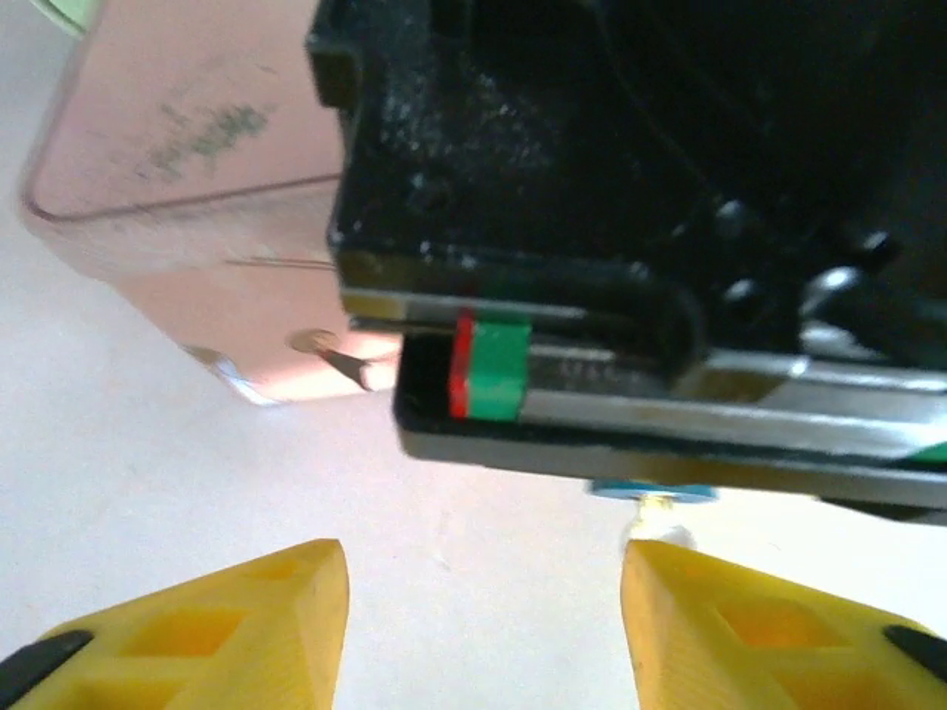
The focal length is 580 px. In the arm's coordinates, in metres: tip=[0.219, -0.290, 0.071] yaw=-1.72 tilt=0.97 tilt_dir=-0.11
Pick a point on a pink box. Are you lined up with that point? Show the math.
Pink box: pixel (182, 176)
Where the gripper would land if it went straight down: (500, 612)
Gap right in the image ~ -0.053 m
Gap up in the image ~ 0.066 m
Image right, in the arm's axes = (cos(yaw), sin(yaw)) = (cos(-1.72), sin(-1.72)) = (-0.149, -0.989)
Image up, in the arm's axes = (-sin(yaw), cos(yaw)) = (0.989, -0.149)
Move = gap right * image right + gap up * image up = -0.053 * (-0.149, -0.989) + 0.066 * (0.989, -0.149) = (0.073, 0.043) m
New position = tip + move = (0.219, -0.290) + (0.073, 0.043) = (0.292, -0.247) m
Distance to move = sqrt(0.073**2 + 0.043**2) = 0.085 m
Lined up (within 0.02 m)? 0.085 >= 0.02, so no
